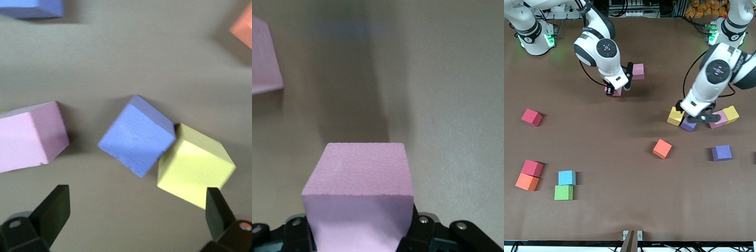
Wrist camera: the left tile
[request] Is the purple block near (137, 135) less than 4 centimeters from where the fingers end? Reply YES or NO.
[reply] NO
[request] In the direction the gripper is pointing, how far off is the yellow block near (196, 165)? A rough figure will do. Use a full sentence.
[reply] The axial distance from the jaws to the yellow block near (196, 165) is 8 centimeters.
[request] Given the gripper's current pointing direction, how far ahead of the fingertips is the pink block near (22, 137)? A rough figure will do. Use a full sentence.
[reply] The axial distance from the jaws to the pink block near (22, 137) is 8 centimeters.
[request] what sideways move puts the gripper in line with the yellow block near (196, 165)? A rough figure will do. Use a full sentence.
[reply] The lateral move that lines the hand up with the yellow block near (196, 165) is 5 centimeters to the right.
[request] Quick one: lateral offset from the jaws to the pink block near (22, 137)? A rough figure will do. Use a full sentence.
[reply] In the left-right direction, the pink block near (22, 137) is displaced from the claw by 13 centimeters to the left.
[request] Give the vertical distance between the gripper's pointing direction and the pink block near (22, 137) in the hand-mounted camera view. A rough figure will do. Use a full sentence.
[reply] Measured in the wrist cam image, the pink block near (22, 137)'s vertical distance from the end effector's aim line is 3 centimeters up.
